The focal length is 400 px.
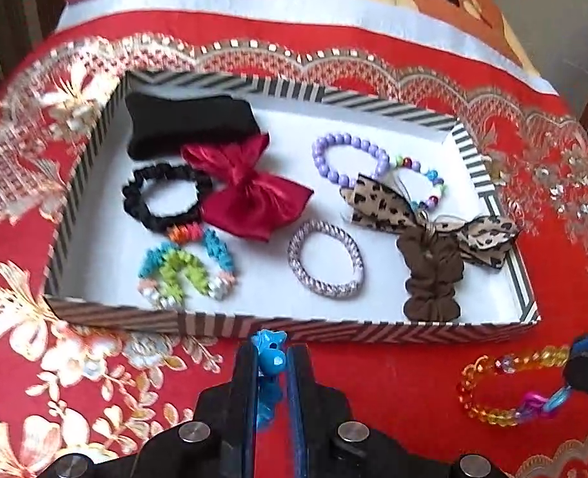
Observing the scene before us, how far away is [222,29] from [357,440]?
40.7cm

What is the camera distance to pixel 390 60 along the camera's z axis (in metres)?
0.408

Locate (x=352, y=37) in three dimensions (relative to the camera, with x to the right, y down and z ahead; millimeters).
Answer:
(69, -226, 404)

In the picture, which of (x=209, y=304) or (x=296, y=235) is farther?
(x=296, y=235)

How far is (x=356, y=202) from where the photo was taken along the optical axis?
0.273 meters

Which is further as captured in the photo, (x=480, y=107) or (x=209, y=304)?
(x=480, y=107)

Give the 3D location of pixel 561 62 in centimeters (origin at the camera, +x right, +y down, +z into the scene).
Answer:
(73.5, -48.9, 82.8)

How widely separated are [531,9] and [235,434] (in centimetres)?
103.6

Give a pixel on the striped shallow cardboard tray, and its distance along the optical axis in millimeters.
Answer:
(119, 313), 193 millimeters

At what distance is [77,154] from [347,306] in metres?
0.245

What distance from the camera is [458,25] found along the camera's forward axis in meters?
0.454

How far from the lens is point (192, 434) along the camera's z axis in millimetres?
74

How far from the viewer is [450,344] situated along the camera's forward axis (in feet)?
0.851

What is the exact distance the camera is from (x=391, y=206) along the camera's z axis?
286 mm

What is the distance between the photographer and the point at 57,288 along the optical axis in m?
0.198

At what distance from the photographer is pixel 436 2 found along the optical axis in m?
0.473

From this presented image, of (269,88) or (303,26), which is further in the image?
(303,26)

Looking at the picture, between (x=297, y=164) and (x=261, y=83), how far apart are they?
0.084 meters
